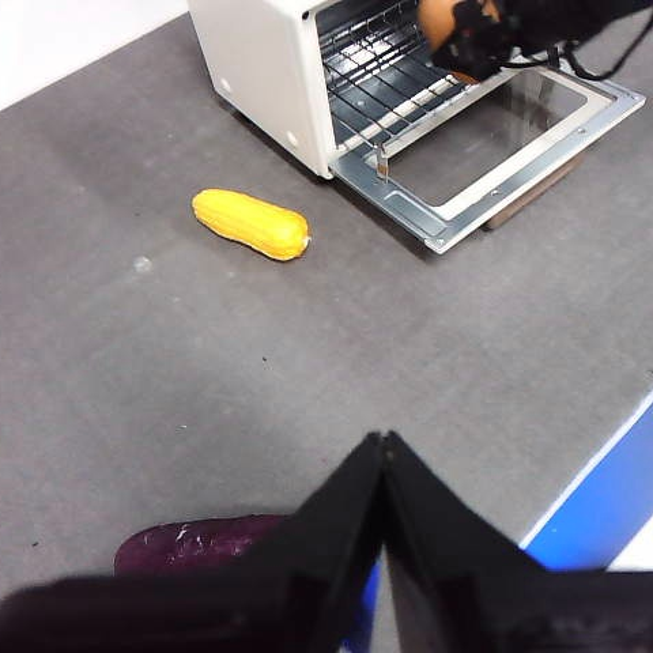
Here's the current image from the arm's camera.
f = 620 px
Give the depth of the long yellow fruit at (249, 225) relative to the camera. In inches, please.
22.7 in

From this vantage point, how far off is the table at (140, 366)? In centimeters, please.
54.0 cm

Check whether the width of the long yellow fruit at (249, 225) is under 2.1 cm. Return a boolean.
false

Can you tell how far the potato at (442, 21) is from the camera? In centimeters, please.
49.5 cm

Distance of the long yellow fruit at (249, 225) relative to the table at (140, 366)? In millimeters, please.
161 mm

